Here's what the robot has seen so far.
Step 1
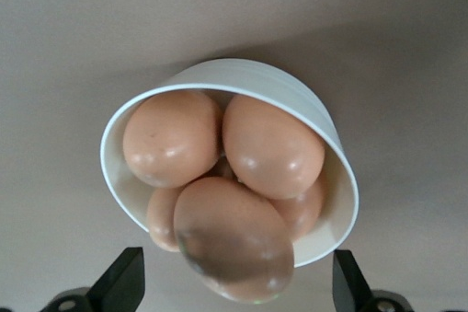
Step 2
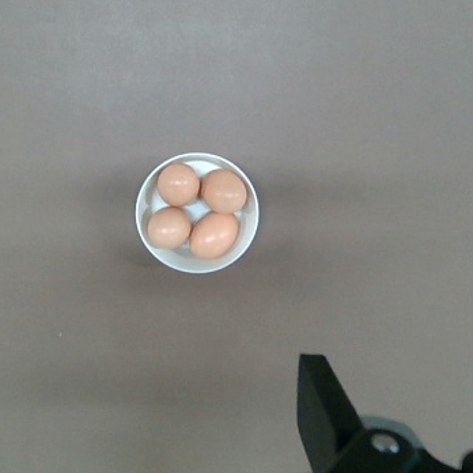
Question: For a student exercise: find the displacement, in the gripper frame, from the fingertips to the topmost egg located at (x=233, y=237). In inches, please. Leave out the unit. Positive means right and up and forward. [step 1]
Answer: -0.1, 0.7, -0.6

